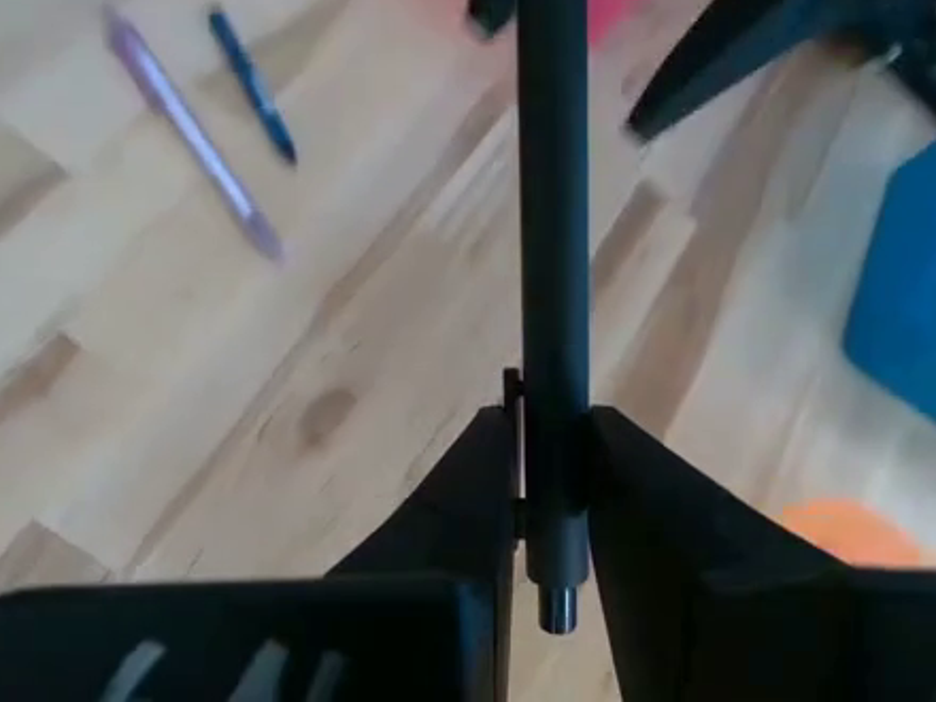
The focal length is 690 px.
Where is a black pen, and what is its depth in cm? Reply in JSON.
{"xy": [218, 22], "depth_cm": 34.4}
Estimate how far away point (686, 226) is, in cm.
41.6
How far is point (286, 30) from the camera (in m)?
0.357
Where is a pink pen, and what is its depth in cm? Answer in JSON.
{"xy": [128, 45], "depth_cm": 32.6}
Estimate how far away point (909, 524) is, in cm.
42.3
